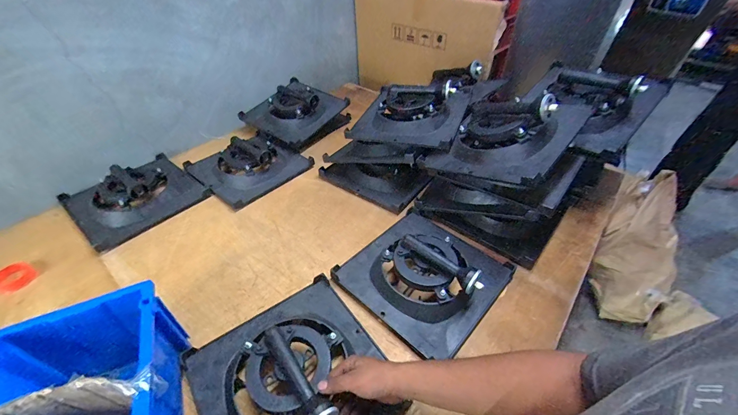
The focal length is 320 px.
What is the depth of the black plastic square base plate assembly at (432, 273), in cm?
70.5
